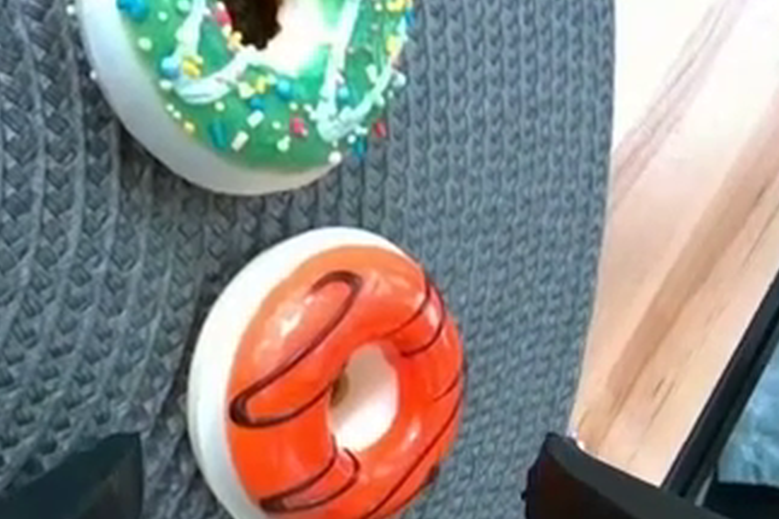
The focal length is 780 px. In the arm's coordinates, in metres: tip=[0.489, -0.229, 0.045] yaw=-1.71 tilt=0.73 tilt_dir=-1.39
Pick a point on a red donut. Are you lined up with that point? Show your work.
Red donut: pixel (331, 394)
Spot straight below the gripper: (310, 468)
Error right in the image ≈ 0.005 m
Error up in the image ≈ 0.011 m
Image right, in the arm's axes = (cos(yaw), sin(yaw)) = (cos(-1.71), sin(-1.71)) = (-0.139, -0.990)
Image up, in the arm's axes = (-sin(yaw), cos(yaw)) = (0.990, -0.139)
Move = error right · image right + error up · image up = 0.005 · (-0.139, -0.990) + 0.011 · (0.990, -0.139) = (0.010, -0.006) m
New position = tip + move = (0.489, -0.229) + (0.010, -0.006) = (0.499, -0.235) m
Distance to move = √(0.010² + (-0.006)²) = 0.012 m
Lined up (within 0.02 m)? 0.012 < 0.02, so yes
